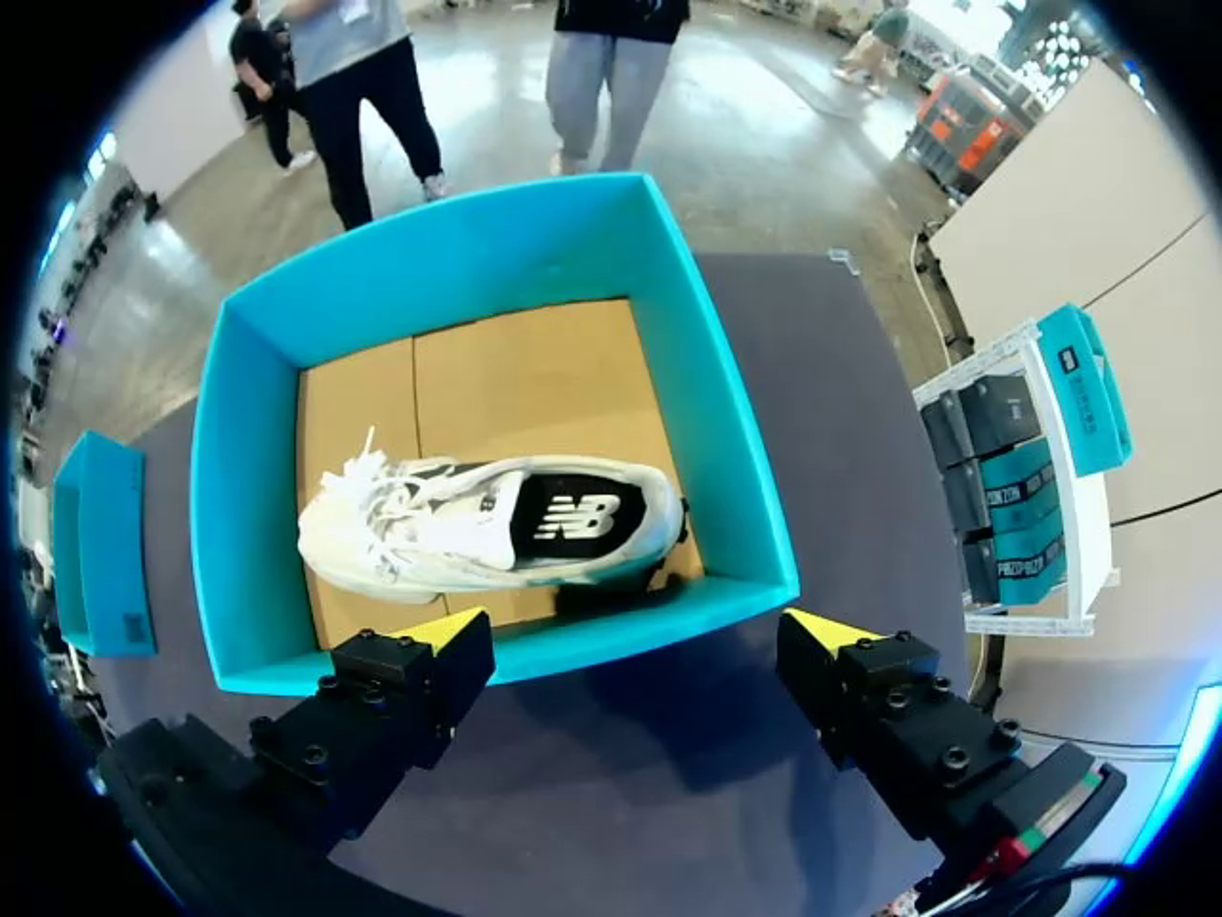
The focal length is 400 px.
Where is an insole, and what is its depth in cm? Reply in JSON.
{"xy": [548, 511], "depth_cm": 21.9}
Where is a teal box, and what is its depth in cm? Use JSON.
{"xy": [596, 237], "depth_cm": 28.3}
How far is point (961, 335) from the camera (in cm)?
146.2
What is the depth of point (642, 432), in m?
0.338
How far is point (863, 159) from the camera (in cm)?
185.6
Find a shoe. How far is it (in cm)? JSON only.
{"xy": [417, 530], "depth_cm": 20.4}
